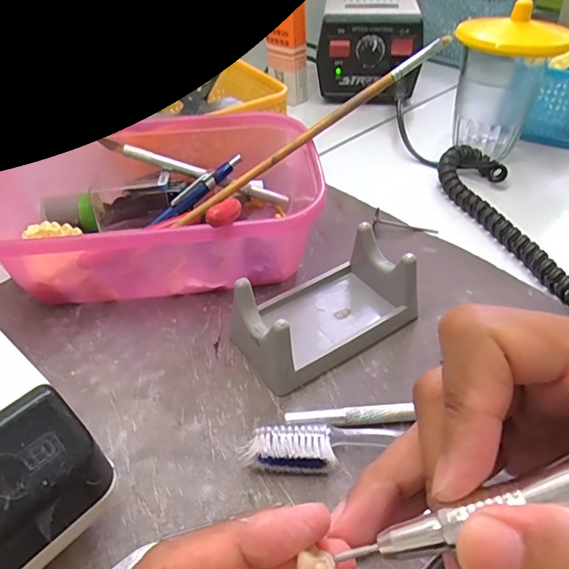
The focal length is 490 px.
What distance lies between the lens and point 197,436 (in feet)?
0.746

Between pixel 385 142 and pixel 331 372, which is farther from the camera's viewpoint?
pixel 385 142

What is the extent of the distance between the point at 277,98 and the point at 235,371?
0.708 ft

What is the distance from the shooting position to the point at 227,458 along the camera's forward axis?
8.61 inches

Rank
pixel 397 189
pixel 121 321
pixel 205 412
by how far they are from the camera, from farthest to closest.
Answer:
pixel 397 189 > pixel 121 321 > pixel 205 412

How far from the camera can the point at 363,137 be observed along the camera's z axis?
0.485m

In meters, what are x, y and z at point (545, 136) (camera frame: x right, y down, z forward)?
(0.231, -0.131, 0.429)

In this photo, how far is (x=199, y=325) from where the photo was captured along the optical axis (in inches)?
11.00

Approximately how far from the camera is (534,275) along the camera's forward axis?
0.305m

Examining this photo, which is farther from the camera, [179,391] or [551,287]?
[551,287]

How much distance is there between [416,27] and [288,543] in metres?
0.466

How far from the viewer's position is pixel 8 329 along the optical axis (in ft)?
0.914

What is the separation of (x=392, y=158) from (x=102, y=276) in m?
0.280

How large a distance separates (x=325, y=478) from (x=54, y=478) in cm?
10.8

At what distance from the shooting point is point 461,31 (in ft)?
1.215

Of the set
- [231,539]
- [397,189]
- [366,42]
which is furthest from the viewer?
[366,42]

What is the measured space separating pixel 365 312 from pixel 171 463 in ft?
0.427

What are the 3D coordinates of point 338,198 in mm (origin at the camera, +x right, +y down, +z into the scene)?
(41, -66, 373)

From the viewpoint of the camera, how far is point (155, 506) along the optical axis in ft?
0.669

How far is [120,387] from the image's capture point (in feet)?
0.814

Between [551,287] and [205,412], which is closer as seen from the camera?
[205,412]

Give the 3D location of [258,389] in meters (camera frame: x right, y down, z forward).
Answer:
(-0.013, 0.053, 0.246)

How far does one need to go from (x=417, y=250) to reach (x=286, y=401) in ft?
0.478
